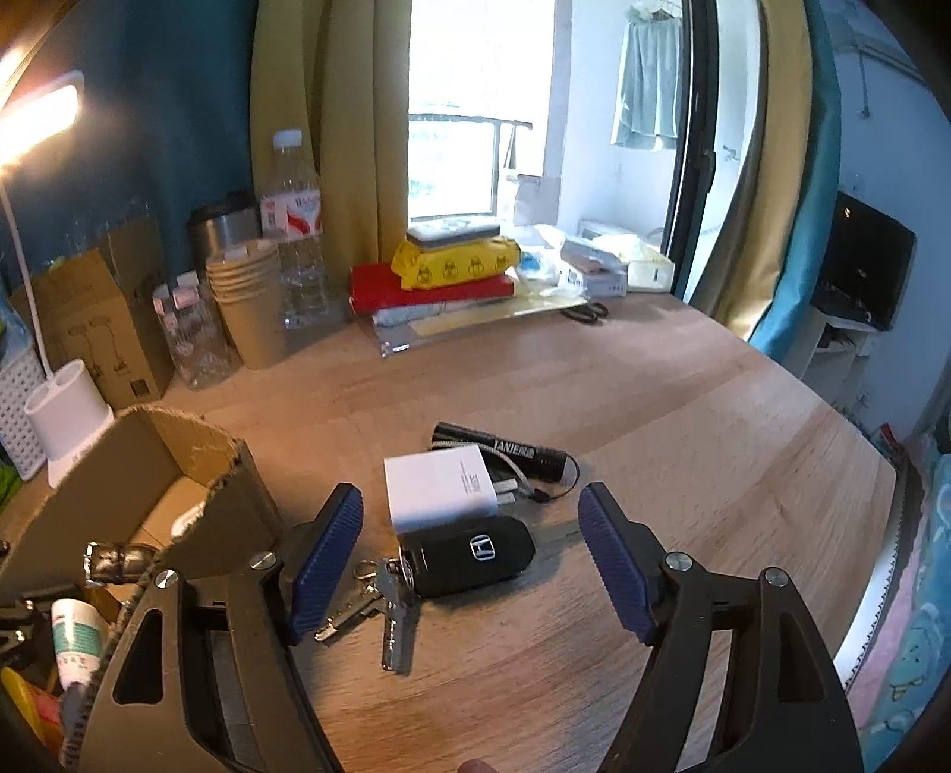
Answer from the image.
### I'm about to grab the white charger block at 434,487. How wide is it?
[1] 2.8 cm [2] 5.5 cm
[2]

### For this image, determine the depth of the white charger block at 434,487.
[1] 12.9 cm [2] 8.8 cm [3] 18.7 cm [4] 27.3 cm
[3]

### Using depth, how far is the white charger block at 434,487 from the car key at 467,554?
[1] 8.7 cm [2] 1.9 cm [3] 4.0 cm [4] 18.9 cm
[3]

